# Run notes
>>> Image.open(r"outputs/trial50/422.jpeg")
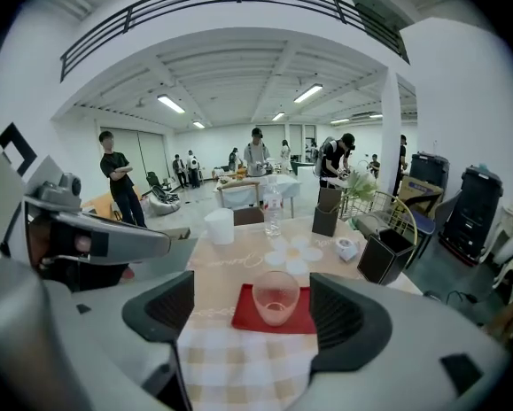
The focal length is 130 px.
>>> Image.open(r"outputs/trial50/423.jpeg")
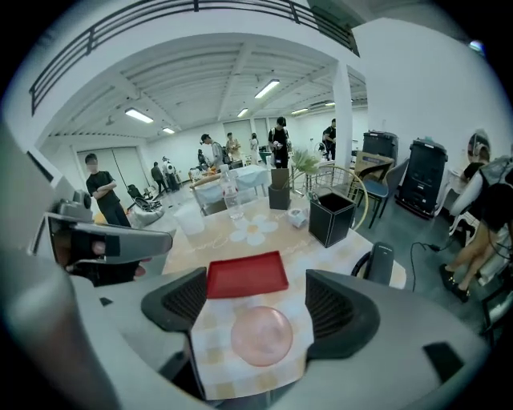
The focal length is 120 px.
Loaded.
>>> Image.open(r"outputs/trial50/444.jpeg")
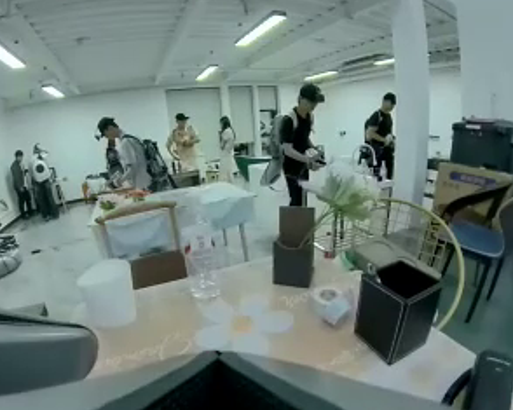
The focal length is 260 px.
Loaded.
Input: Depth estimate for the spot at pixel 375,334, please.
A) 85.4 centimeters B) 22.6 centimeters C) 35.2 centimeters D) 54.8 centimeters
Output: C
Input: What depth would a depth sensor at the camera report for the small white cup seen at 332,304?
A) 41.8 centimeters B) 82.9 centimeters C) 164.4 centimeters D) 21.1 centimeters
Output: A
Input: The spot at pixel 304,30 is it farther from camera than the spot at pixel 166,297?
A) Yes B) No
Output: A
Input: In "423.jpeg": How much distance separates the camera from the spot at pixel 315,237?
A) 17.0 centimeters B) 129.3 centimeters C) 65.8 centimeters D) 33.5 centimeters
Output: D
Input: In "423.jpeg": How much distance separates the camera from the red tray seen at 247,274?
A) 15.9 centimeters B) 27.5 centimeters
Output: B
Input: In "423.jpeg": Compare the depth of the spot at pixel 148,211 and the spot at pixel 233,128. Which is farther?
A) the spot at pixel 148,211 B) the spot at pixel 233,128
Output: B
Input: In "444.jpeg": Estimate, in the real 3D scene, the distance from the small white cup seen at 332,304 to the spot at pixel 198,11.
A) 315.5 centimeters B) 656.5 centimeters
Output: A
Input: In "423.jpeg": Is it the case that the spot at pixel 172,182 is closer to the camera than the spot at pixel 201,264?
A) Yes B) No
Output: B
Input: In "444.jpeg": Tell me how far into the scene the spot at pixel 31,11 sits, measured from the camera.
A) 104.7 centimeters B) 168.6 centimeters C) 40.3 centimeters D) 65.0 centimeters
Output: B
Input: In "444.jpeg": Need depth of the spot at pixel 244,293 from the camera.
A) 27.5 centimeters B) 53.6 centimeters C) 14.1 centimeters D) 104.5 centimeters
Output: B
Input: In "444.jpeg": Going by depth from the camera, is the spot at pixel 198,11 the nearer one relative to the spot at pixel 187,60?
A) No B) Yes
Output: B
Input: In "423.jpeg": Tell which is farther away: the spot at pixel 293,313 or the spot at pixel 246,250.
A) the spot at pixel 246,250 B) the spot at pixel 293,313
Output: A
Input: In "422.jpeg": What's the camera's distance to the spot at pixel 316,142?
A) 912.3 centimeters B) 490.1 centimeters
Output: B
